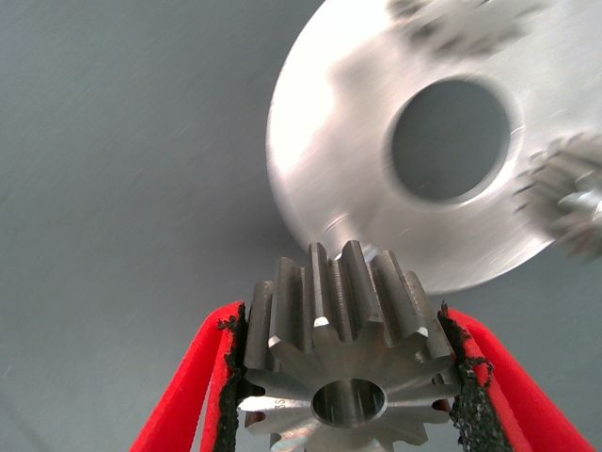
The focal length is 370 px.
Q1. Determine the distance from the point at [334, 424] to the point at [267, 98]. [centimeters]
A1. Just about 11.2 centimeters.

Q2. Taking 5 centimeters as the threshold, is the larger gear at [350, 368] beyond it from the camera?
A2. Yes

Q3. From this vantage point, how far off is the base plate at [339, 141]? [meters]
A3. Roughly 0.141 meters.

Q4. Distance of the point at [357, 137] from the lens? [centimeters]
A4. It's about 14.1 centimeters away.

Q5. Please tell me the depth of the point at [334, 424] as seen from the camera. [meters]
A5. Close to 0.082 meters.

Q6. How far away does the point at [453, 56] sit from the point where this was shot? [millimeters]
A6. It's 130 millimeters away.

